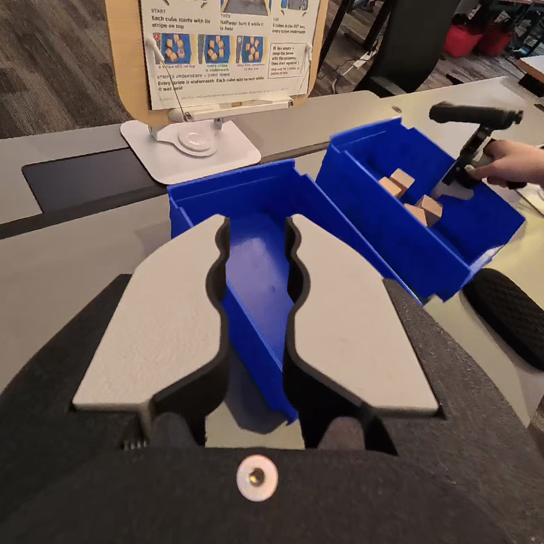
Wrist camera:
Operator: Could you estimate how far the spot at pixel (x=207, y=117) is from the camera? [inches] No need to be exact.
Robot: Depth: 17 in.
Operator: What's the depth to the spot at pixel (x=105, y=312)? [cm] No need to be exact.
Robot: I'd estimate 8 cm.
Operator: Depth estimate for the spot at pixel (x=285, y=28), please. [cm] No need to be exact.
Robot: Roughly 46 cm.
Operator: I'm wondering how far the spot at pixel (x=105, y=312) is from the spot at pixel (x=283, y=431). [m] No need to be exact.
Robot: About 0.36 m.
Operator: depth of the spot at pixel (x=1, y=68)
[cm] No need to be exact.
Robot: Estimated at 152 cm.
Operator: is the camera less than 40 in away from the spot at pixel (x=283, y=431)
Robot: Yes.
